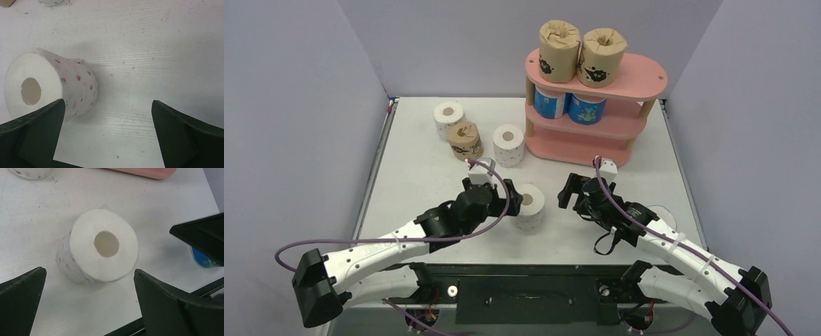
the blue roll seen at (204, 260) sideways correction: Right 12.4 in
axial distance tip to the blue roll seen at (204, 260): 7.0 in
